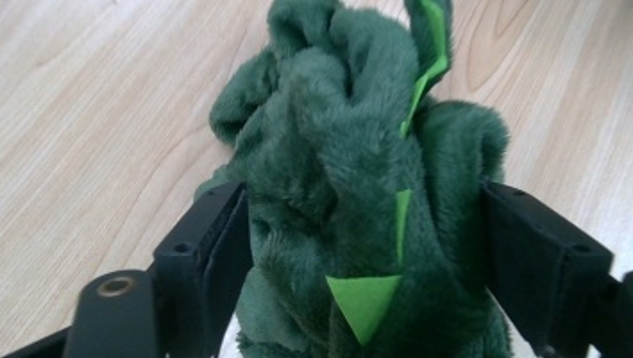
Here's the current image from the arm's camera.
> How far back from the lens is the plush toy at x=360, y=178?
I'd say 83 millimetres.
> How far back from the lens is the surface at x=13, y=153?
I'd say 209 millimetres.
> How far back from the lens is the surface at x=410, y=63?
I'd say 92 millimetres.
> How far back from the lens is the surface at x=195, y=74?
I'd say 220 millimetres.
> How far back from the lens is the surface at x=194, y=283?
I'd say 69 millimetres.
> How far back from the lens is the surface at x=152, y=22?
I'd say 230 millimetres.
> need distance the surface at x=151, y=154 to the plush toy at x=360, y=178
Just about 159 millimetres.
